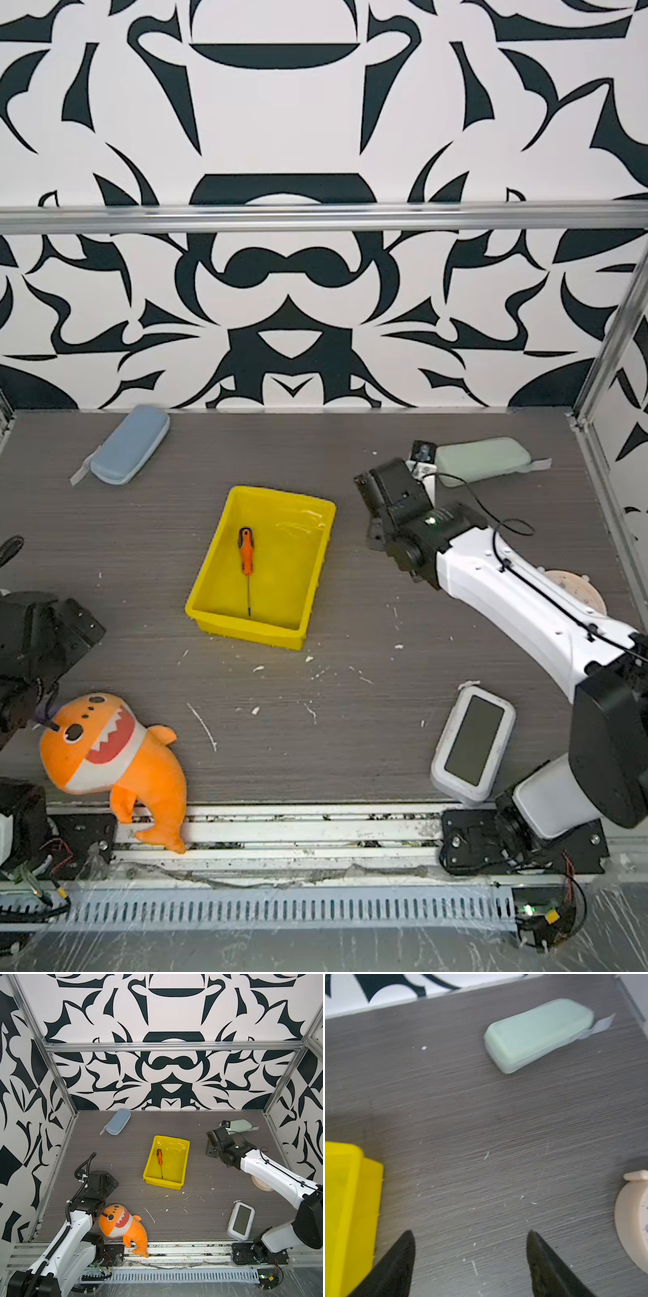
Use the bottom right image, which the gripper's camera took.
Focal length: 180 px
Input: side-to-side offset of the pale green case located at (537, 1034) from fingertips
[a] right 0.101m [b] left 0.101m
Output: [a] right 0.101m
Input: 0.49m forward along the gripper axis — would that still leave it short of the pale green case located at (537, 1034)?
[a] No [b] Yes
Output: [a] No
